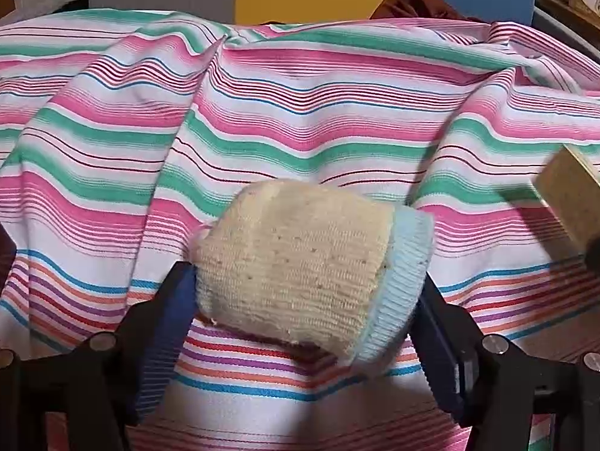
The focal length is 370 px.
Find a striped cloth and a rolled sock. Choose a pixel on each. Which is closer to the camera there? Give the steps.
Striped cloth: at (300, 111), depth ≈ 24.9 cm
Rolled sock: at (309, 268), depth ≈ 9.8 cm
Depths: 9.8 < 24.9
Answer: rolled sock
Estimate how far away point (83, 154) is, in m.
0.182
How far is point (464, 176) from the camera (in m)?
0.185
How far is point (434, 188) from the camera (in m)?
0.173
